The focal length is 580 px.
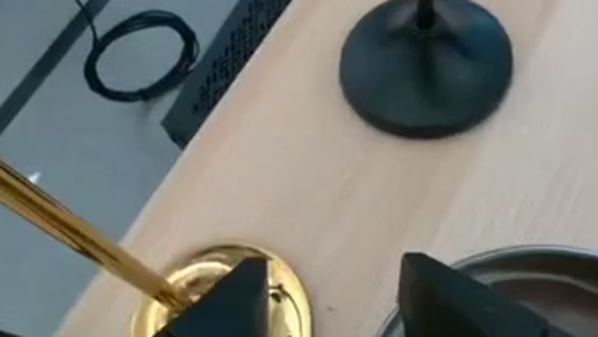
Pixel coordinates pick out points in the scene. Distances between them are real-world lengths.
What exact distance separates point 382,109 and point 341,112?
18 mm

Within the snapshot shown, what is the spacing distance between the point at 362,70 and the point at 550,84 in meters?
0.073

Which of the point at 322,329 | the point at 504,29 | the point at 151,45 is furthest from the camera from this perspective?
the point at 151,45

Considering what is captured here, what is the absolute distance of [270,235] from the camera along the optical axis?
218 millimetres

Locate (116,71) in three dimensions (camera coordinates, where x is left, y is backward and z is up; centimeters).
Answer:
(49.7, -154.3, 26.2)

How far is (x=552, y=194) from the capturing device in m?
0.207

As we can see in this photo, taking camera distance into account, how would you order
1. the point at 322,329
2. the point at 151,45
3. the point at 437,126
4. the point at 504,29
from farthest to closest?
1. the point at 151,45
2. the point at 504,29
3. the point at 437,126
4. the point at 322,329

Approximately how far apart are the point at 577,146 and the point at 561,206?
0.082 feet

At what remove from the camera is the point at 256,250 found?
8.21 inches

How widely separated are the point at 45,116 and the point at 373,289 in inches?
62.23

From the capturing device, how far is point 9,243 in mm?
1449

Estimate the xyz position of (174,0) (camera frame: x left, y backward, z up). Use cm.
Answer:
(36.8, -168.8, 49.5)

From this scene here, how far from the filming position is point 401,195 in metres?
0.216

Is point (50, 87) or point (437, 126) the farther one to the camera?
point (50, 87)

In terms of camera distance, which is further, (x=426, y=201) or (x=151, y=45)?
(x=151, y=45)

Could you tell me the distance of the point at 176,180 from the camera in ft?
0.773

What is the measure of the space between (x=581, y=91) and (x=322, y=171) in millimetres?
103

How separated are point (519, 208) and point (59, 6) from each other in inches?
72.76

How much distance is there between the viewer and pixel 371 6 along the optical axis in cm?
25.8

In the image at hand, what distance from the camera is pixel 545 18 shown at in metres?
0.239

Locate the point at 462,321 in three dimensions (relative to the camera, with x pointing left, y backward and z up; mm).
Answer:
(-22, -78, -21)

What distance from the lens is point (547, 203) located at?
0.675 ft
